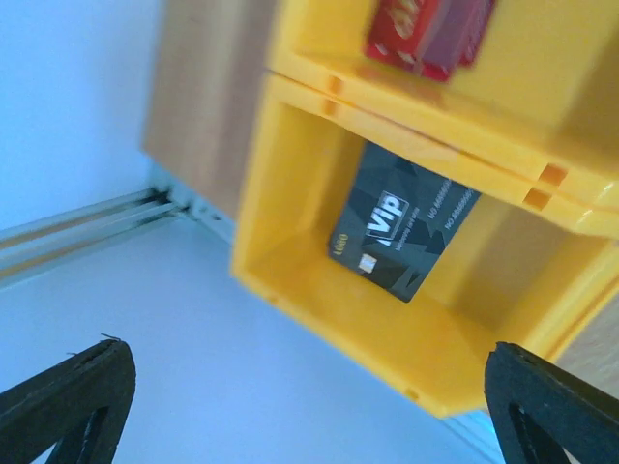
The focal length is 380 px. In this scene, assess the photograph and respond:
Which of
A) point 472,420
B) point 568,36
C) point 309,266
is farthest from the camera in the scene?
point 472,420

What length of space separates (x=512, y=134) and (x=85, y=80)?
0.29 m

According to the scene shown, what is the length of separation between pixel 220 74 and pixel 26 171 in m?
0.16

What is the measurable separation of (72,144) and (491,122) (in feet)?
0.99

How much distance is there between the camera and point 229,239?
366 mm

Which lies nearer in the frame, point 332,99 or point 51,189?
point 332,99

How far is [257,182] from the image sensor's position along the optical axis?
199mm

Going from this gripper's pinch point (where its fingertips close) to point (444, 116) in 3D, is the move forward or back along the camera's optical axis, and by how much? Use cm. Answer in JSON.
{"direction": "forward", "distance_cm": 4.7}

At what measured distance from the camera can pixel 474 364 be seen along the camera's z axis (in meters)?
0.21

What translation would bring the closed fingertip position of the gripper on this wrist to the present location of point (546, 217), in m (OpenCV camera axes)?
(0.085, -0.038, 0.039)

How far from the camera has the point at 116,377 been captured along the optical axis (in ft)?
0.28

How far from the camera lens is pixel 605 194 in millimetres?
125

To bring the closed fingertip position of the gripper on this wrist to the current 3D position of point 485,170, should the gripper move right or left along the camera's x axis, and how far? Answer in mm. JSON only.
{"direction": "right", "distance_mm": 66}

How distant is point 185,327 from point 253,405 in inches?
3.37

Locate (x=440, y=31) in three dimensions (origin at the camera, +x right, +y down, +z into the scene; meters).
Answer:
(0.069, -0.101, 0.192)

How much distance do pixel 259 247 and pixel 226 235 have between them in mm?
145

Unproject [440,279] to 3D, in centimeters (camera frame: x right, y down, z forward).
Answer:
(8.5, 3.2, 23.9)

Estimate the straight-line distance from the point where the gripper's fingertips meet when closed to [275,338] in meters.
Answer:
0.25

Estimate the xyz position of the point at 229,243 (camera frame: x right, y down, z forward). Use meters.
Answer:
(-0.075, 0.014, 0.371)

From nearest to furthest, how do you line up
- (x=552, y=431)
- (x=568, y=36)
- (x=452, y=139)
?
(x=552, y=431), (x=452, y=139), (x=568, y=36)

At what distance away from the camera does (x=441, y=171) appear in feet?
0.49

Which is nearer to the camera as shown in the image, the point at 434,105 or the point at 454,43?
the point at 434,105

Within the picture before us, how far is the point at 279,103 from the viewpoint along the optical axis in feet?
0.58

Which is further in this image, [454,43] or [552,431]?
[454,43]

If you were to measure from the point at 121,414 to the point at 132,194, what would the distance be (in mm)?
331

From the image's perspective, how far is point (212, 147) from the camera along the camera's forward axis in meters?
0.31

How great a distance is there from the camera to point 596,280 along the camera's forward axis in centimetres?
16.3
